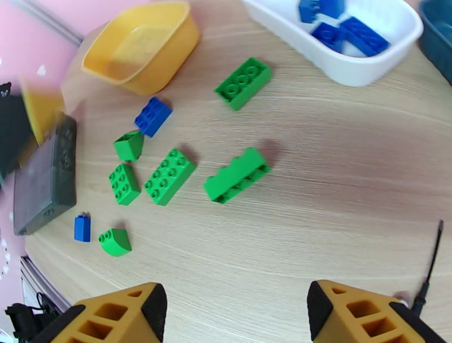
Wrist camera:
> Left or right of the gripper: the yellow bin at pixel column 163, row 67?
left
> sideways + vertical offset from gripper axis to the white bin at pixel column 351, row 70
Report lengths in cm. Use signs: + is right and down.
[11.0, -9.0]
> Along the gripper frame's vertical axis, how far is the yellow bin at pixel column 163, row 67 from where the gripper points? Report lengths in cm. Count down as positive.
-8.6
> Robot self-check: advance 30 cm in gripper direction; still short of the white bin at pixel column 351, row 70?
No
> How far would my fingertips travel in a straight line to get to the loose green legos at pixel column 236, row 175? Report lengths in cm.
14.3
> How much farther forward along the gripper's pointing direction is the yellow bin at pixel column 163, row 67 than the fingertips? Report lengths in cm.
26.7
